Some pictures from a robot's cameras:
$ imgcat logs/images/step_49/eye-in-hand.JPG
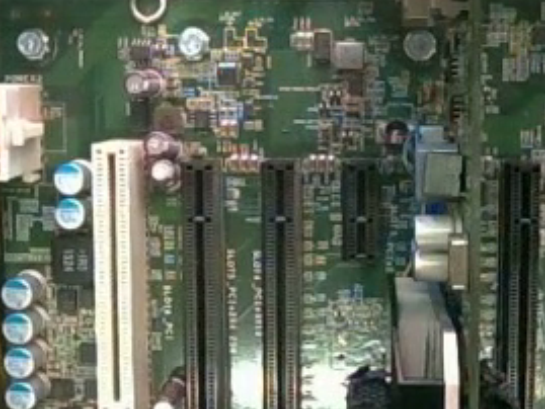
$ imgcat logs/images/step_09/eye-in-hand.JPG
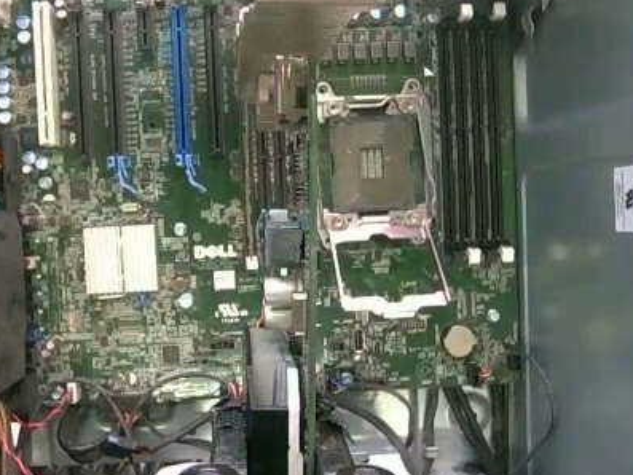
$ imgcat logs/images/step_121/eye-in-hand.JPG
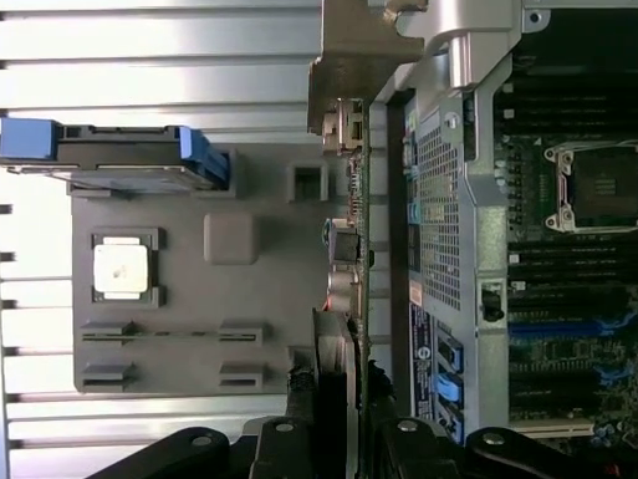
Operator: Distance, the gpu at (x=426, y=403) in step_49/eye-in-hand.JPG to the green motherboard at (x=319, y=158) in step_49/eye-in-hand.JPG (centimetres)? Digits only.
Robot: 8.9
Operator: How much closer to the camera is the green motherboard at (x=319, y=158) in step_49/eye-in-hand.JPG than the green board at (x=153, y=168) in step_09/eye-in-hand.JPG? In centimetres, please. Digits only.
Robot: 17.4
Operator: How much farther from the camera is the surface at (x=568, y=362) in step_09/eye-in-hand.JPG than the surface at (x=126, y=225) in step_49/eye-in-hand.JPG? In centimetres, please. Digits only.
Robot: 15.2
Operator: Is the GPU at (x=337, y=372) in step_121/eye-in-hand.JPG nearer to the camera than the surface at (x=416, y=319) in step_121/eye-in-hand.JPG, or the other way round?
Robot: GPU at (x=337, y=372) in step_121/eye-in-hand.JPG
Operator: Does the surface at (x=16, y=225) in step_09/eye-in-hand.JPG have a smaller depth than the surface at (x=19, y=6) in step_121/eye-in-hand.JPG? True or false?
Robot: True
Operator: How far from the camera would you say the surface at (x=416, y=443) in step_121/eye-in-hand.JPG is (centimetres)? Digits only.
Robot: 10.0
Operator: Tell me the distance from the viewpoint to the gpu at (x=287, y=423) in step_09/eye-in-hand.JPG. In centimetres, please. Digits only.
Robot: 13.2
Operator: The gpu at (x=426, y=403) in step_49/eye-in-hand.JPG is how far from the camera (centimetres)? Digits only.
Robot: 13.2
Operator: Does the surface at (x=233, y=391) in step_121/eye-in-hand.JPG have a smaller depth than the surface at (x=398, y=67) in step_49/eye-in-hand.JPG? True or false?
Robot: False
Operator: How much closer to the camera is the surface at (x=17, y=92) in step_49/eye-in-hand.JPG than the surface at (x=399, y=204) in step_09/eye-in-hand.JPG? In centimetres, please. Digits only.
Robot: 20.0
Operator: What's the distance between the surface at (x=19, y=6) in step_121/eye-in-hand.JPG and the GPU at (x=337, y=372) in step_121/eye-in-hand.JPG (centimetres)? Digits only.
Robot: 43.7
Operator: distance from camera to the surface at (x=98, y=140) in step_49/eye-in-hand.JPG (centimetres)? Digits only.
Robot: 21.4
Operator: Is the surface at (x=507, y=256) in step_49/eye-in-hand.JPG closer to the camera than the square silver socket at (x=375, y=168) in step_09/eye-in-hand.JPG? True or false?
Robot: True
